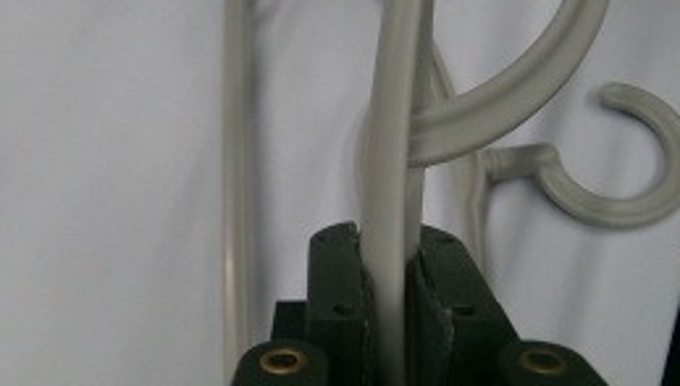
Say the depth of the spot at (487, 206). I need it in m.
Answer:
0.235 meters
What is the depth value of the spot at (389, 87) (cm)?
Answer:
9.9 centimeters
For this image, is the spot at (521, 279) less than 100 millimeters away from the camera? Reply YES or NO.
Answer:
NO
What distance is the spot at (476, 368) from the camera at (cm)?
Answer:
7.6 centimeters
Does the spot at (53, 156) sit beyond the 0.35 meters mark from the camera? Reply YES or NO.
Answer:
NO
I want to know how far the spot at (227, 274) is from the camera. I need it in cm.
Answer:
23.9 centimeters
